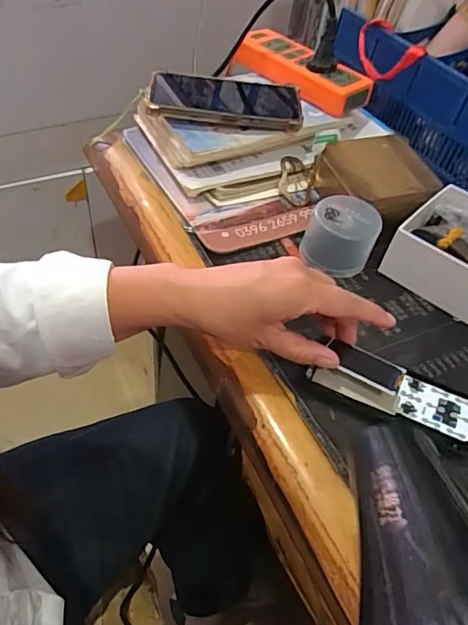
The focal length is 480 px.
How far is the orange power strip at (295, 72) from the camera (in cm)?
56.9
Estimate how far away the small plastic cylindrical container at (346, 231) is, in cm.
46.6
